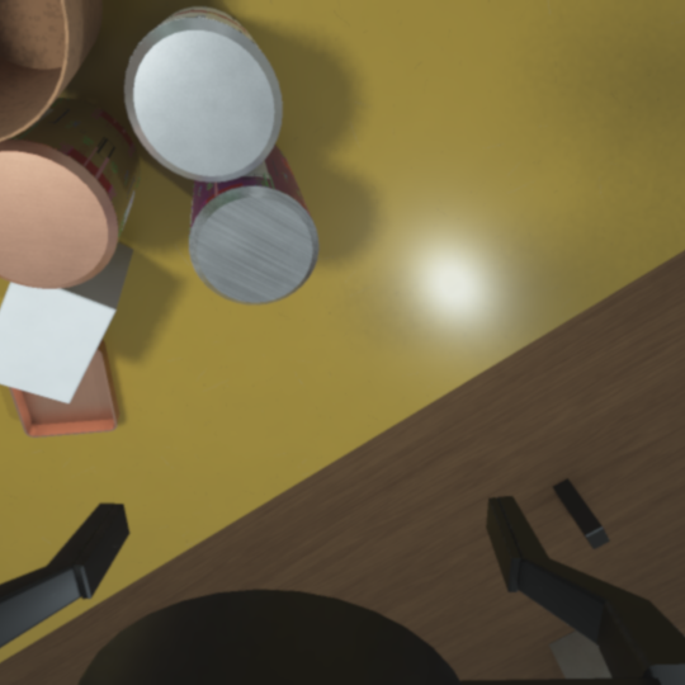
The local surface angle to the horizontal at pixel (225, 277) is 0°.
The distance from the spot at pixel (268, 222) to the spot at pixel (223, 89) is 6.2cm.
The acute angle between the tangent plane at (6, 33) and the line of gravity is 90°.
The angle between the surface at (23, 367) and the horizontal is 0°.
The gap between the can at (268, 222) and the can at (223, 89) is 0.4cm.
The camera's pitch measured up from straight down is 36°.
